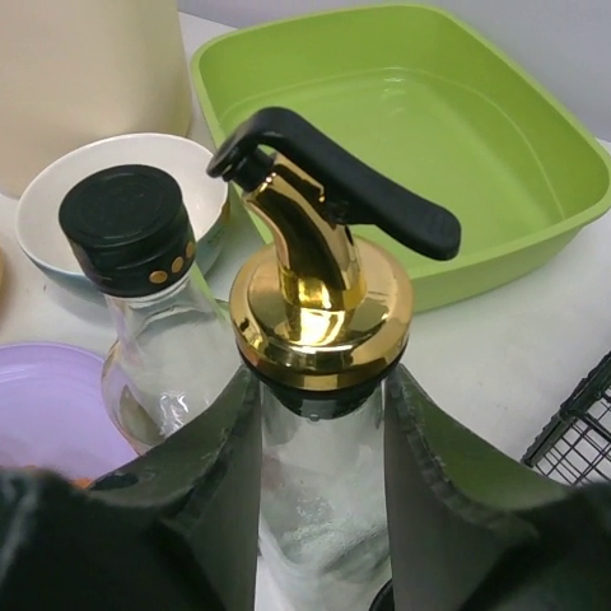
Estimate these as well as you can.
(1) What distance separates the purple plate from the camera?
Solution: ~37.1 cm
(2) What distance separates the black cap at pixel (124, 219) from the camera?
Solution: ~13.4 cm
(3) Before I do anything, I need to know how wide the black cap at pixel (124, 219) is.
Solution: ~3.0 cm
